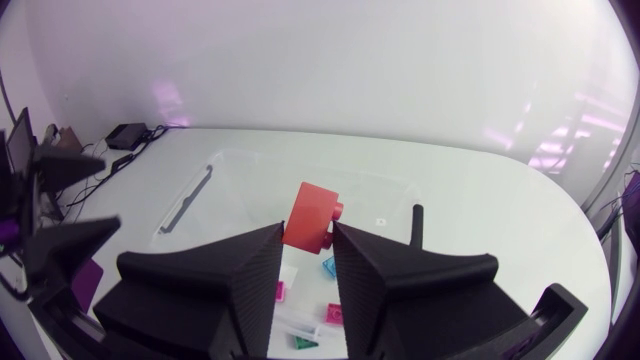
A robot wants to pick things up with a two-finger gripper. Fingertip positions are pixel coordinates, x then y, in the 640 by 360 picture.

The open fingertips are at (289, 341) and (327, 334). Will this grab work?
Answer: Yes

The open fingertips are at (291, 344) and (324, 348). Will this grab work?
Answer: Yes

